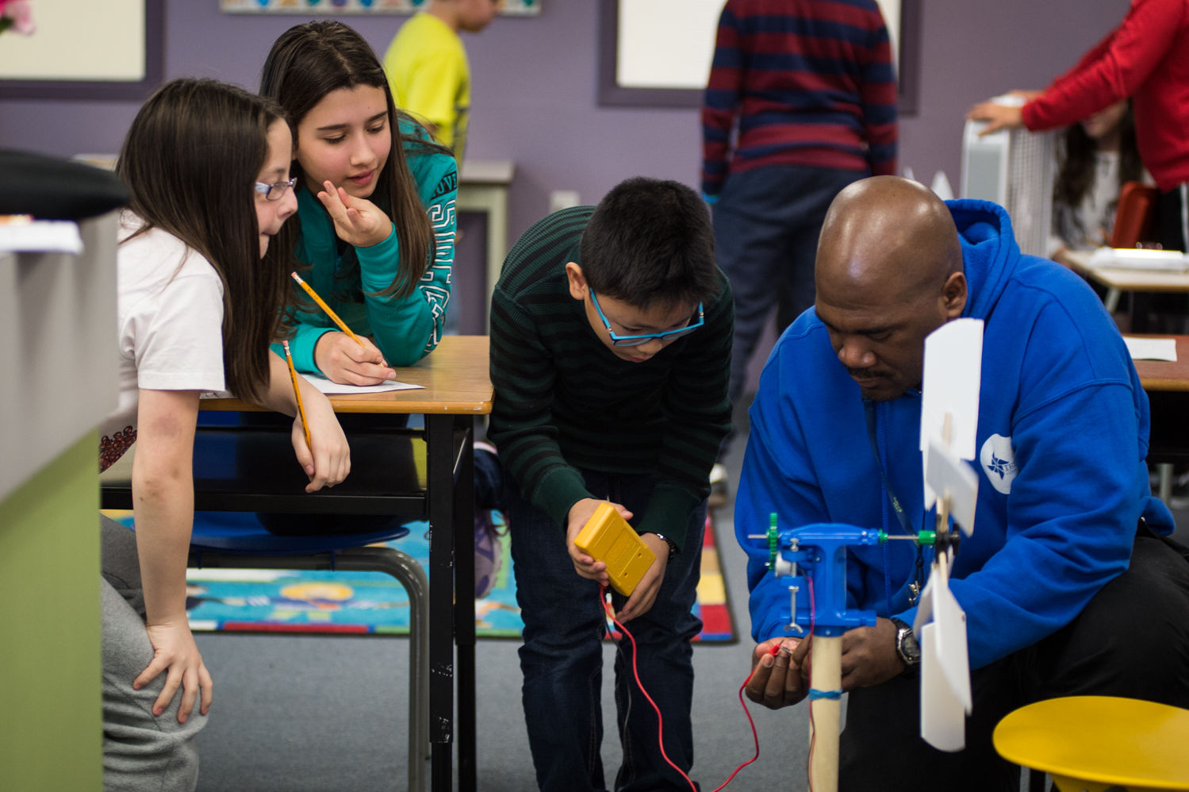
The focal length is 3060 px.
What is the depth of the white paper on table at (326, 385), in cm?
368.6
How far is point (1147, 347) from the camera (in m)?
4.136
